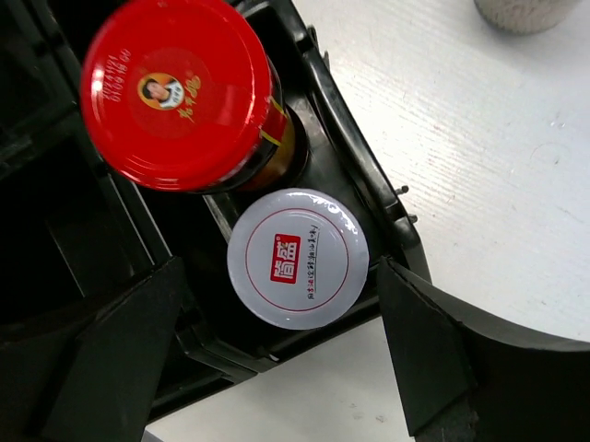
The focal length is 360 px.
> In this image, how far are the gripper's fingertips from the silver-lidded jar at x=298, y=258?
approx. 1 cm
